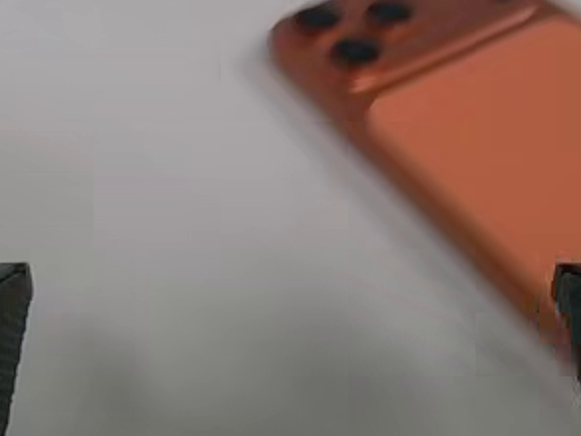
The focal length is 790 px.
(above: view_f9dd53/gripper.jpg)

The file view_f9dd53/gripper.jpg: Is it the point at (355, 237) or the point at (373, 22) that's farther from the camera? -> point at (373, 22)
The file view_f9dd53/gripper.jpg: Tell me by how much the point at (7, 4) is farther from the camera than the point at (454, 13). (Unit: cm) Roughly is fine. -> 4
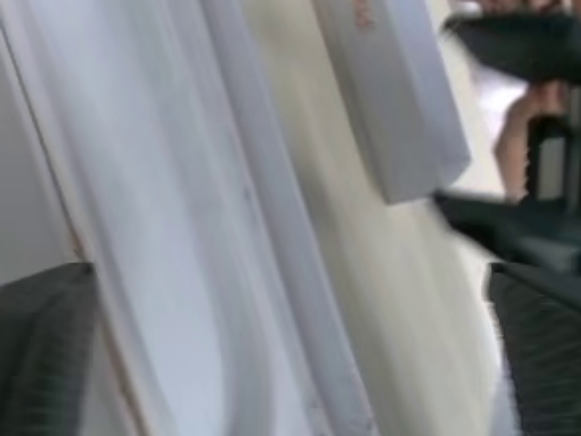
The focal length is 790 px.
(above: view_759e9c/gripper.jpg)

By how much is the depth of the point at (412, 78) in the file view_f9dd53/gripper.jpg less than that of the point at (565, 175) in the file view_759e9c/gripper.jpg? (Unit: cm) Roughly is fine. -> 5
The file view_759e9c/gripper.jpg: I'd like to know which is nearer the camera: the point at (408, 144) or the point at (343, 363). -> point at (343, 363)
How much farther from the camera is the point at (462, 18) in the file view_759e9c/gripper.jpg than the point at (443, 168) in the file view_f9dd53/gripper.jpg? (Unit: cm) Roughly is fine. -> 4
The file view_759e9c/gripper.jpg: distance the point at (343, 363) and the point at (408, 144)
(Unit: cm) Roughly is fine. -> 17
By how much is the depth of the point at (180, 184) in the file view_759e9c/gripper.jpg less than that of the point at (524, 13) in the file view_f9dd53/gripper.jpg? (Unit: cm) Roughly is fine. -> 4
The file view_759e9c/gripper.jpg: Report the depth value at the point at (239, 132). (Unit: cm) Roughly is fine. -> 20
